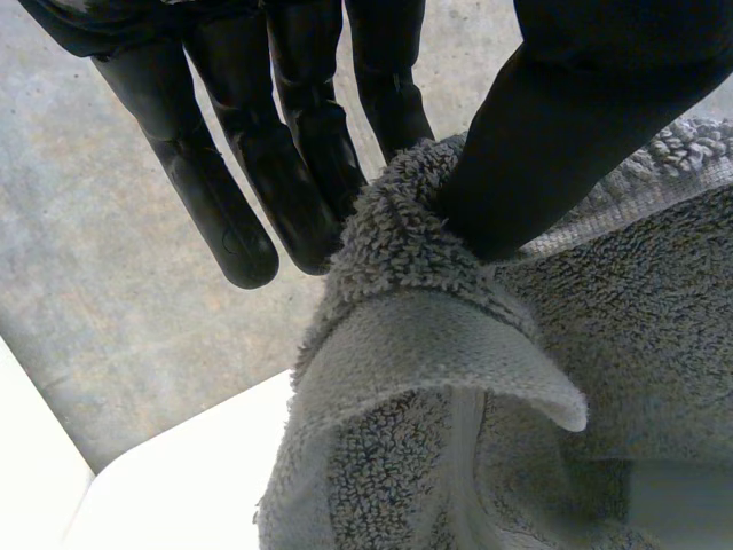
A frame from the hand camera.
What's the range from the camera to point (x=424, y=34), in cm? 69.0
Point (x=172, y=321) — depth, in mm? 645
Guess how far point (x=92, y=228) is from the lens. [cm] 59.8
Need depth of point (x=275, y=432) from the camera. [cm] 52.6
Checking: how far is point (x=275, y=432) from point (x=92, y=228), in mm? 367
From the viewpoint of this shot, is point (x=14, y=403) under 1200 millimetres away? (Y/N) Y
